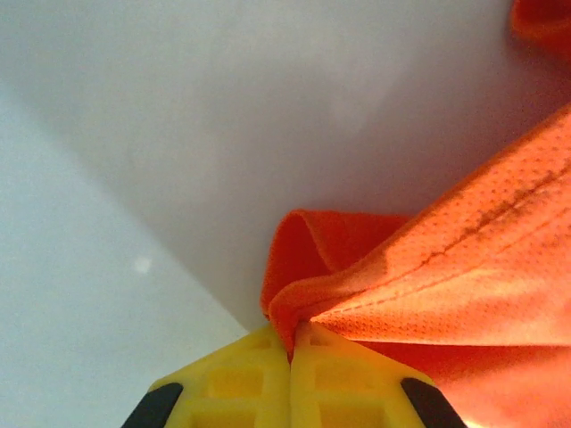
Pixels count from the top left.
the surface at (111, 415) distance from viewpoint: 9.8 centimetres.
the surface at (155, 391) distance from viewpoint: 6.1 centimetres.
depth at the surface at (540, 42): 7.7 centimetres.
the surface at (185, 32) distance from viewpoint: 7.3 centimetres.
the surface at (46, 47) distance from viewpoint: 7.2 centimetres.
